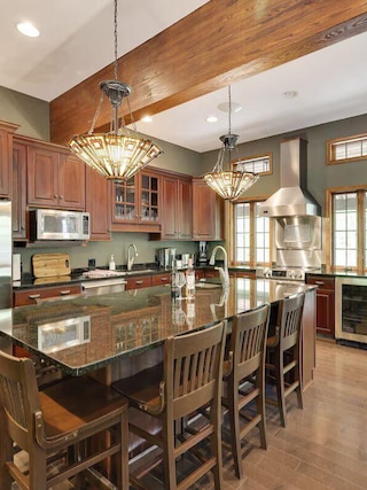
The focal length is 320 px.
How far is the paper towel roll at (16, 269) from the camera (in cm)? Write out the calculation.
Edges: (16, 253), (16, 281)
True span ≈ 32.6 cm
Span in pixels = 281 − 253 = 28 px
Distance = focal length × true span ÷ span in pixels = 320 × 32.6 ÷ 28 = 372.6 cm
